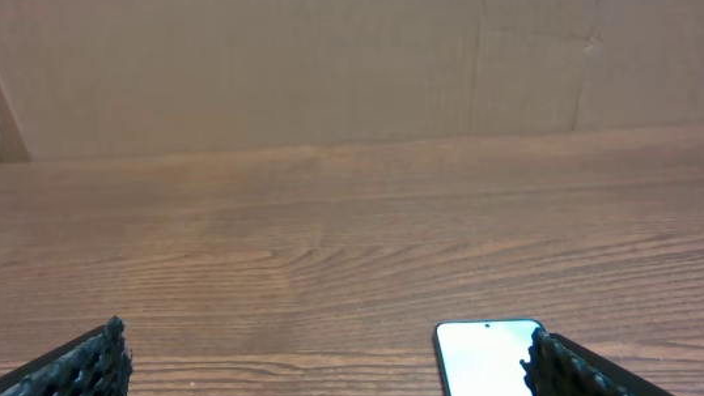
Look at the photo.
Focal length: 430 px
Query: Depth order question: does the spot at (632,379) come after the spot at (641,239) going away from the camera?
Result: No.
Query: Depth of the spot at (657,374) from the viewer? Measure in cm.
Result: 27.6
Query: What's the straight distance from the spot at (478,41) over to the spot at (122,318)? Measure in cm.
Result: 51.7
Query: Between the spot at (122,318) and the spot at (121,60), which is further from where the shot was taken?
Result: spot at (121,60)
